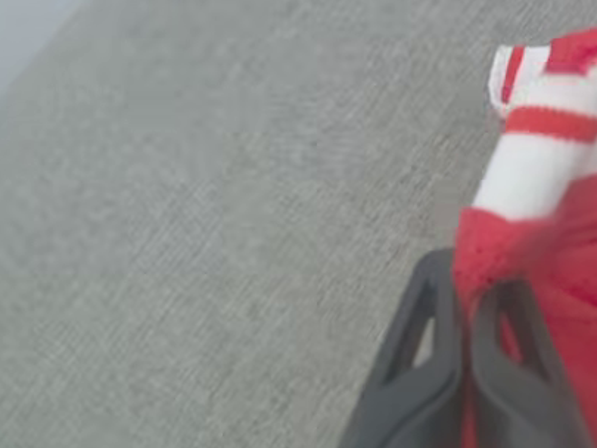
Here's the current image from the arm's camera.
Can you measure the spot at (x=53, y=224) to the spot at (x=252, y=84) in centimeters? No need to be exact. 9
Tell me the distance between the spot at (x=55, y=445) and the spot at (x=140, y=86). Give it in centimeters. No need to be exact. 14
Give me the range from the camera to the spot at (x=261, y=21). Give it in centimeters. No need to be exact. 30
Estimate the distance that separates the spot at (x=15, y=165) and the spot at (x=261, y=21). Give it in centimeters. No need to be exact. 12
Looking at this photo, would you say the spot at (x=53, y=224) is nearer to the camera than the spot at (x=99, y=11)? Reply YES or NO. YES.
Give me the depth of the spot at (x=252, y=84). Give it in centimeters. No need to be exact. 29
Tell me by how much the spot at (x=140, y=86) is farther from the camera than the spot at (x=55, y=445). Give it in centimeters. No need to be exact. 7
